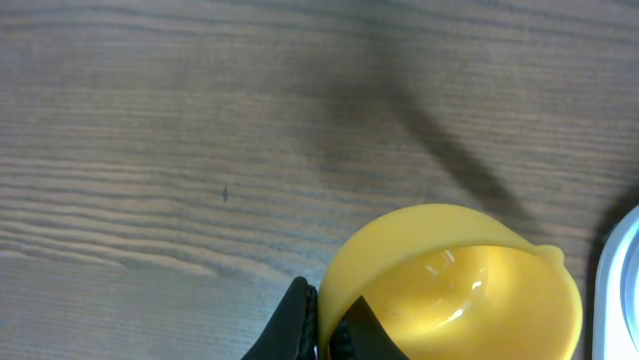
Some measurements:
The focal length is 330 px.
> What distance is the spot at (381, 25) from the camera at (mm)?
That's 254 millimeters.
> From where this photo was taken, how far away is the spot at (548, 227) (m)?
Roughly 0.231 meters.
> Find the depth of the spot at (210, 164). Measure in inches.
That's 9.9 inches.
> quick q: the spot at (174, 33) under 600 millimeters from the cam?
yep
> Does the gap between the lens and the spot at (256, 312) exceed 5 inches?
yep
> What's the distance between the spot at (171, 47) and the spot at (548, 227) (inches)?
I'd say 12.7 inches.
